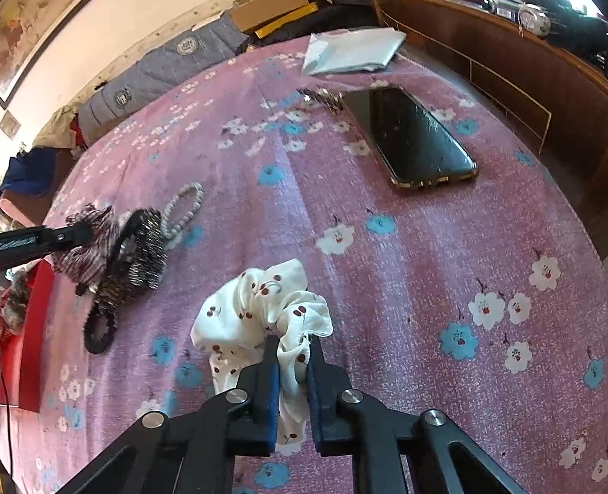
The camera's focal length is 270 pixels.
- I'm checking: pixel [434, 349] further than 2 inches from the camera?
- Yes.
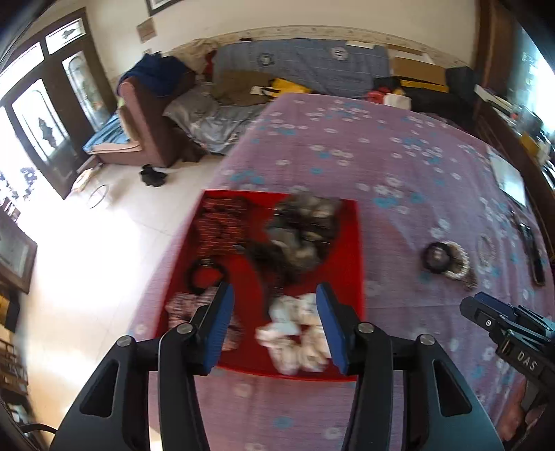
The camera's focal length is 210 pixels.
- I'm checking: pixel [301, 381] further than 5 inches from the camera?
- Yes.
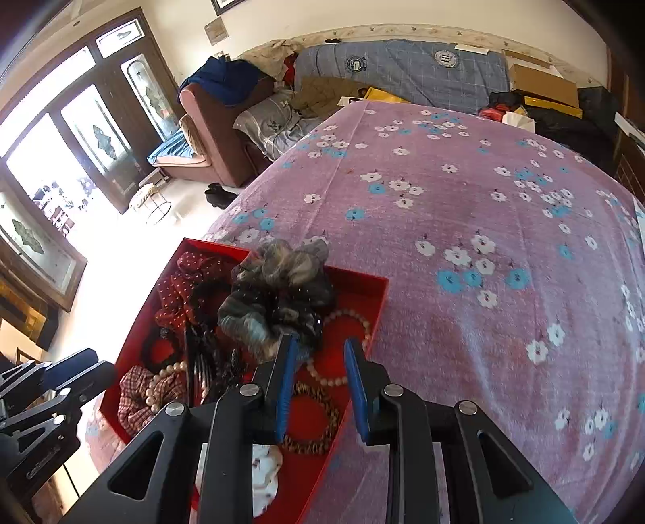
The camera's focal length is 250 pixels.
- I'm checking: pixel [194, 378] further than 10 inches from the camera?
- No.
